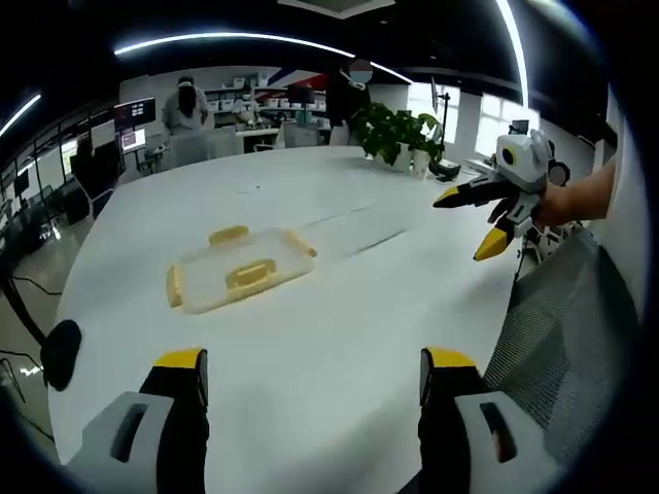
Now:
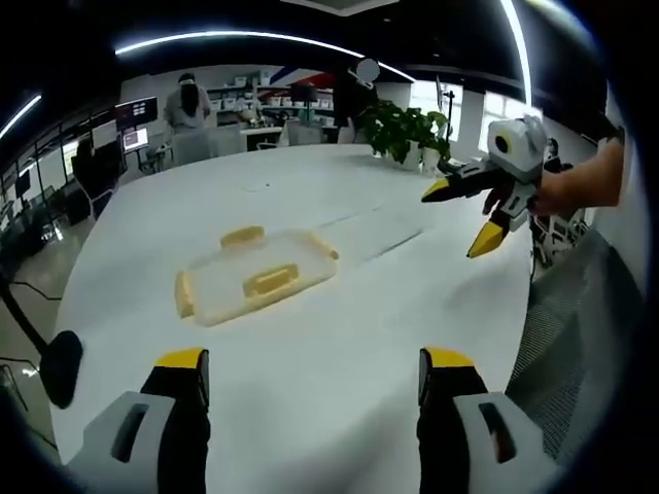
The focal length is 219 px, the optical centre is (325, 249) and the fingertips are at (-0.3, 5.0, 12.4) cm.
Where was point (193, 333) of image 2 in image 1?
[181, 322]
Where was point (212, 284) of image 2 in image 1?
[200, 278]
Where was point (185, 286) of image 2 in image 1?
[176, 279]
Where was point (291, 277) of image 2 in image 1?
[269, 271]
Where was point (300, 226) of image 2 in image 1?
[284, 226]
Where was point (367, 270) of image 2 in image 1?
[343, 266]
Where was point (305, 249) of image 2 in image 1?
[284, 247]
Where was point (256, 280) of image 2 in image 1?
[237, 273]
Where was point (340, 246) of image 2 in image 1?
[319, 244]
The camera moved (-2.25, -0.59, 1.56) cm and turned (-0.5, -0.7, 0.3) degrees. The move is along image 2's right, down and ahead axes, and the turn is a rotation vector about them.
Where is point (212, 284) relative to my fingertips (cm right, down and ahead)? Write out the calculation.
In image 1: (200, 278)
Lens distortion: too large to triangulate
Depth ≈ 22.7 cm
Right of the camera ≈ -13.1 cm
Down from the camera ≈ 4.1 cm
From the fingertips = (right, down, depth) − fingertips = (-13.1, 4.1, 22.7) − (-0.3, 5.0, 12.4) = (-12.8, -0.9, 10.3) cm
Between the fingers? no
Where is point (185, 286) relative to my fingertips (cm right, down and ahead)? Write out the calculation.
In image 1: (176, 279)
Lens distortion: too large to triangulate
Depth ≈ 20.9 cm
Right of the camera ≈ -15.9 cm
Down from the camera ≈ 4.2 cm
From the fingertips = (right, down, depth) − fingertips = (-15.9, 4.2, 20.9) − (-0.3, 5.0, 12.4) = (-15.6, -0.8, 8.5) cm
Between the fingers? no
